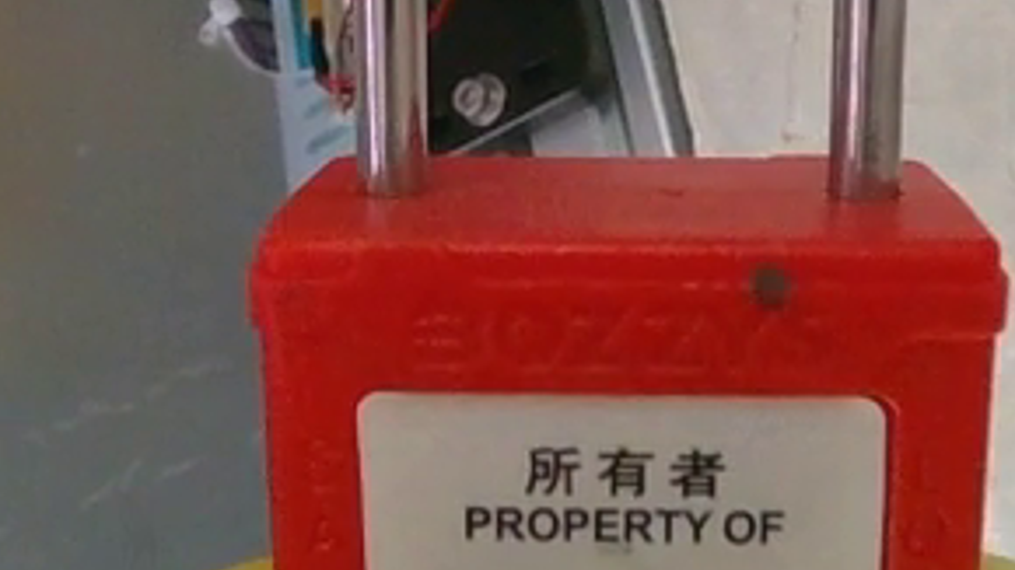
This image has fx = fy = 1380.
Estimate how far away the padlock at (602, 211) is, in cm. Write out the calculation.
True size ≈ 3.8 cm
Edge pixels: (281, 211), (971, 211)
Size in the image = 971 - 281 = 690 px
Depth = focal length × true size / size in the image = 1380 × 3.8 / 690 = 7.6 cm
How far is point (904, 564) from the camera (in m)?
0.073
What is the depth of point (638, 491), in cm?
7.2
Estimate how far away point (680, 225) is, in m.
0.074
